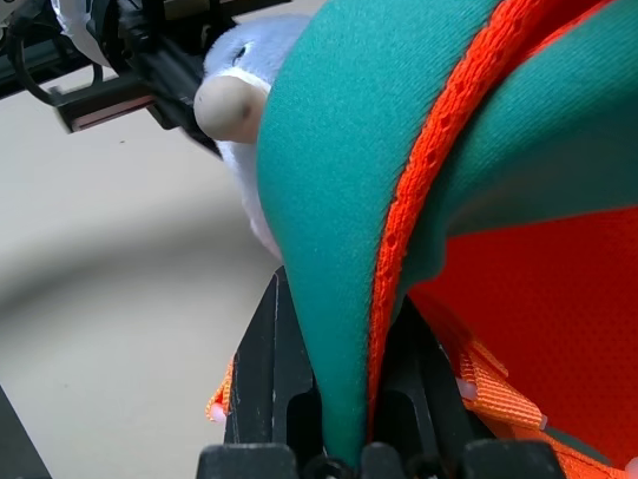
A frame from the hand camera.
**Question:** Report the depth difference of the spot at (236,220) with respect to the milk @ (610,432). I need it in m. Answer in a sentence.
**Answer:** I'd need a view that shows the milk, and this one doesn't.

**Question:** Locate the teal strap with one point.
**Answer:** (359,201)

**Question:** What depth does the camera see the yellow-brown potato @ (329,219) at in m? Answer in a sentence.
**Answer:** This photo doesn't show any yellow-brown potato.

